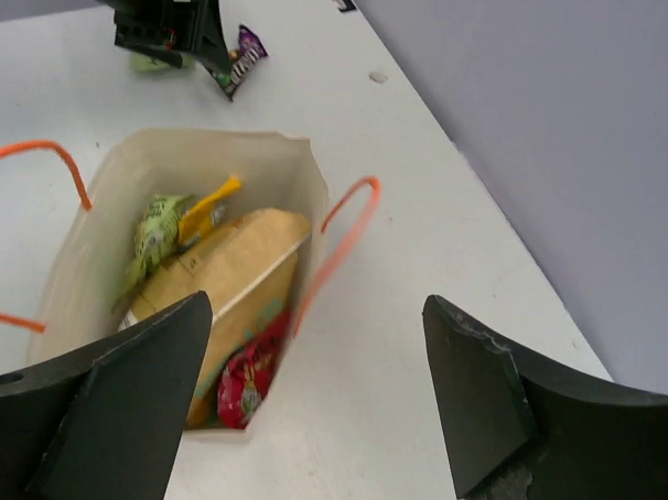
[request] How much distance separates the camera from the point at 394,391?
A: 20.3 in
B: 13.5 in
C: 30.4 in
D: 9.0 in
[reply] A: 20.3 in
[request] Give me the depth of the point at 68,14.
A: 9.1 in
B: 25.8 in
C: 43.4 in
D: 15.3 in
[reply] B: 25.8 in
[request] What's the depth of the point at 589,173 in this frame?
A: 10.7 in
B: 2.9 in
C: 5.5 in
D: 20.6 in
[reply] D: 20.6 in
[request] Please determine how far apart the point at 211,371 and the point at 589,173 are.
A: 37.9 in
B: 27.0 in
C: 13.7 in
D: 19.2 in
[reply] D: 19.2 in
